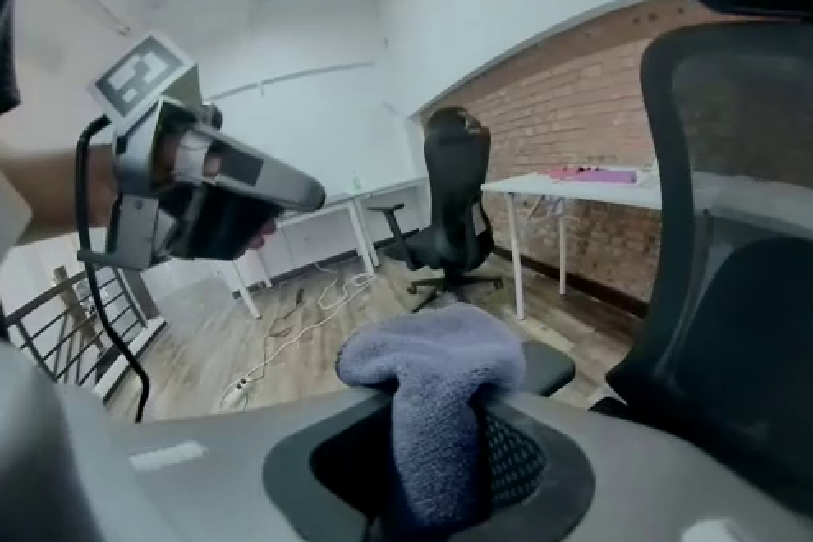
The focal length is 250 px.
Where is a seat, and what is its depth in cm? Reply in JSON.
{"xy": [455, 243], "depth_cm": 117.4}
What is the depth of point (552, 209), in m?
1.16
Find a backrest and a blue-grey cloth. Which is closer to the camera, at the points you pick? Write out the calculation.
Backrest: pixel (455, 150), depth ≈ 101.6 cm
Blue-grey cloth: pixel (437, 421), depth ≈ 7.8 cm
Depths: 7.8 < 101.6
Closer to the camera: blue-grey cloth
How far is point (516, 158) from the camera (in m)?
1.50
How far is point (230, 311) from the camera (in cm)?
207.1
